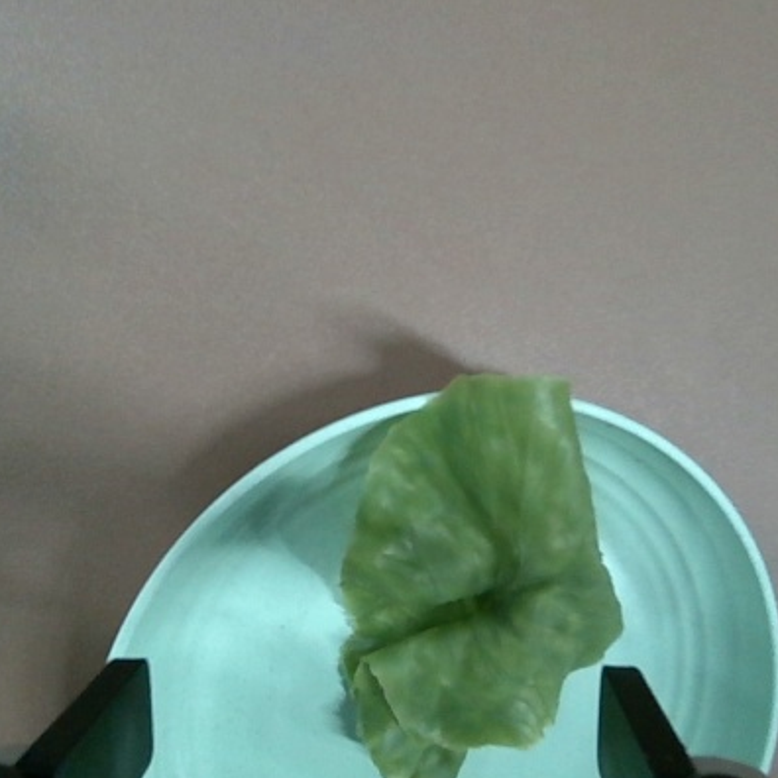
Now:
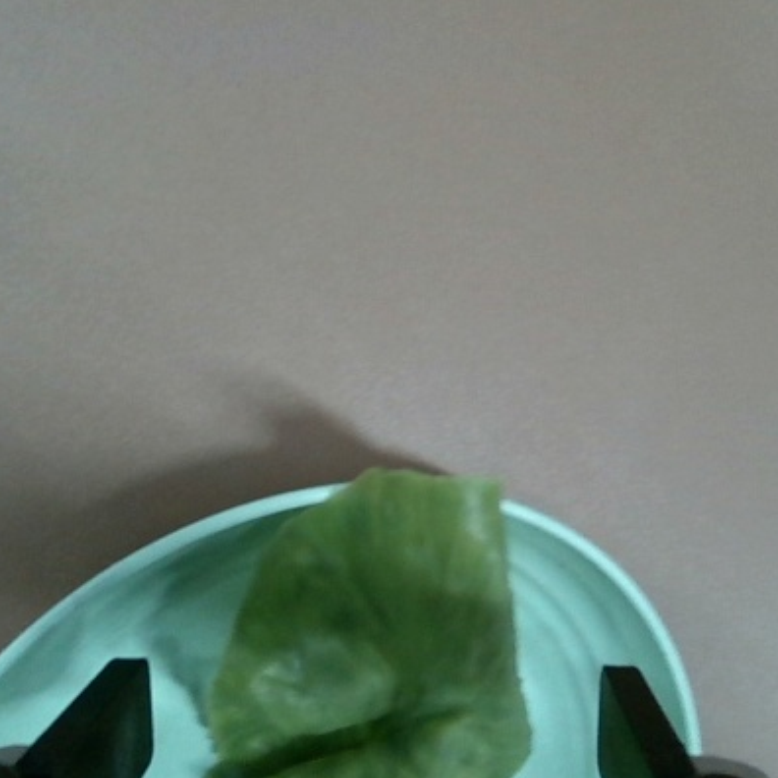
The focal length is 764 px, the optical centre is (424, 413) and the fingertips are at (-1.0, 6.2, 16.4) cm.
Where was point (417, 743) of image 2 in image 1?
[515, 610]
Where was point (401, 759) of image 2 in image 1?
[502, 623]
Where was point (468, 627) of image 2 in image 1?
[549, 505]
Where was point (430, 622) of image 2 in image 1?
[516, 504]
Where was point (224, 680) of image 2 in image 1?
[352, 560]
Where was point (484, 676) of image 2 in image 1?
[567, 549]
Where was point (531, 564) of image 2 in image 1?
[611, 461]
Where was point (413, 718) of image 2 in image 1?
[511, 591]
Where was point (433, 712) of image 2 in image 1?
[527, 584]
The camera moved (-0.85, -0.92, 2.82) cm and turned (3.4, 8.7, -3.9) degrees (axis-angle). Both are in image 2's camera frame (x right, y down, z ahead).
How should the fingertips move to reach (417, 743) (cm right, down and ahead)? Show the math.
In image 1: (515, 610)
Lens distortion: small
Without the rotation = (515, 610) rotated by (-3.4, -8.7, 3.9) degrees = (384, 660)
Parallax in y = 660 - 743 = -83 px
Pixels from centre = 660 - 413 = 247 px
Depth = (focal length · move down - pixels from centre · move ahead) / parallax = (764 · (-0.92) - 247 · 2.82) / (-83) = (-702.88 - 696.54) / (-83) = -1399.42 / (-83) = 16.9 cm
Right of the camera = (x - centre x) · depth / focal length = (417 - 424) · 16.9 / 764 = -0.2 cm
Down from the camera = (y - centre y) · depth / focal length = (743 - 413) · 16.9 / 764 = 7.3 cm
Offset = (right, down, depth) - fingertips = (-0.2, 7.3, 16.9) - (-1.0, 6.2, 16.4) = (0.8, 1.1, 0.5) cm
Between the fingers? maybe
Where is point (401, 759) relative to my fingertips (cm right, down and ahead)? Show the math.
In image 1: (502, 623)
Lens distortion: small
Without the rotation = (502, 623) rotated by (-3.4, -8.7, 3.9) degrees = (370, 673)
Parallax in y = 673 - 759 = -86 px
Pixels from centre = 673 - 413 = 260 px
Depth = (focal length · move down - pixels from centre · move ahead) / parallax = (764 · (-0.92) - 260 · 2.82) / (-86) = (-702.88 - 733.2) / (-86) = -1436.08 / (-86) = 16.7 cm
Right of the camera = (x - centre x) · depth / focal length = (401 - 424) · 16.7 / 764 = -0.5 cm
Down from the camera = (y - centre y) · depth / focal length = (759 - 413) · 16.7 / 764 = 7.6 cm
Offset = (right, down, depth) - fingertips = (-0.5, 7.6, 16.7) - (-1.0, 6.2, 16.4) = (0.5, 1.4, 0.3) cm
Between the fingers? maybe
